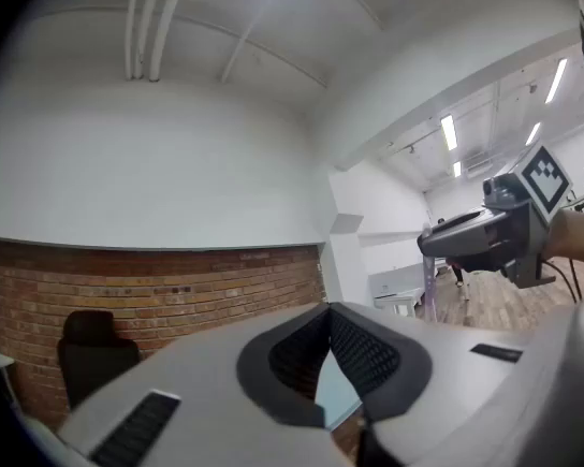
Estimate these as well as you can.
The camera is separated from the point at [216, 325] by 90.7 centimeters.
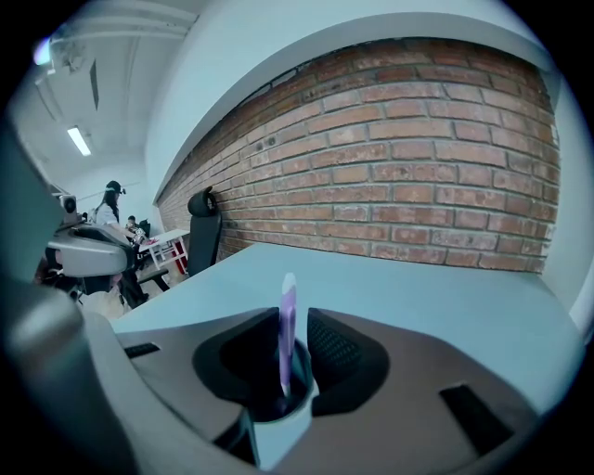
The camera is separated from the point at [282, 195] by 52.6 centimeters.
